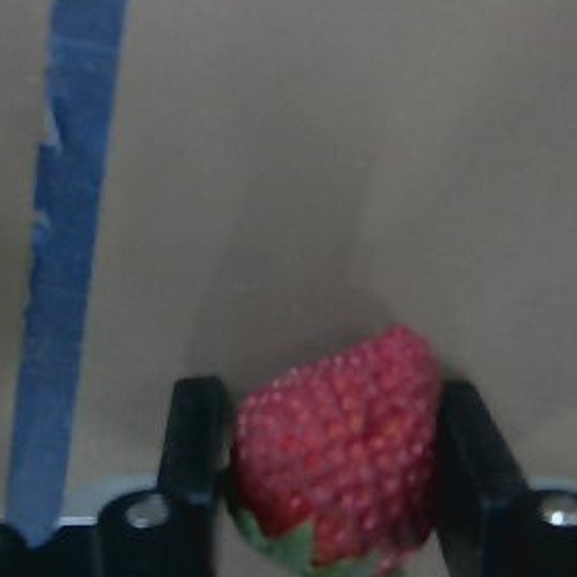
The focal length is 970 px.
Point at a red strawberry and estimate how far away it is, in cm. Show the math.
Position in the image: (331, 468)
Edge pixels: (233, 454), (433, 464)
Apparent size = √((433 − 233)² + (464 − 454)²) = 200 px
Physical size ≈ 2.9 cm
Depth = focal length × physical size / apparent size = 970 × 2.9 / 200 = 14.1 cm
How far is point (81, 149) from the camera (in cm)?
13.5
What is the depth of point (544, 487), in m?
0.120
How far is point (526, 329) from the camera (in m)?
0.143
